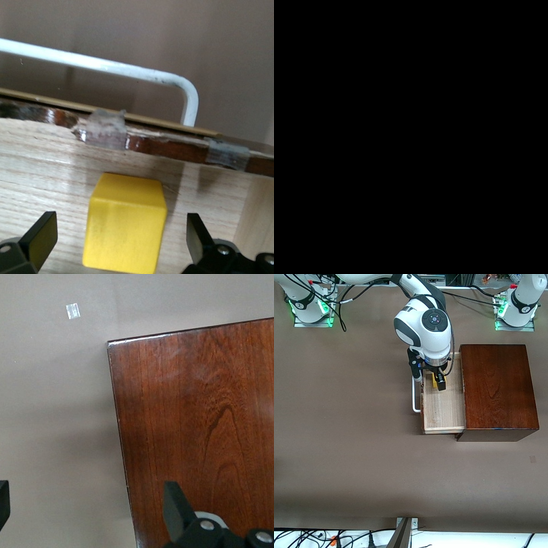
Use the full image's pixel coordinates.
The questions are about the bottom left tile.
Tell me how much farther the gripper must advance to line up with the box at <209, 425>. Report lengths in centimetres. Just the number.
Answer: 21.4
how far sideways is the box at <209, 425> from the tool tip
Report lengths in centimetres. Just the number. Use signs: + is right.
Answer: 16.3
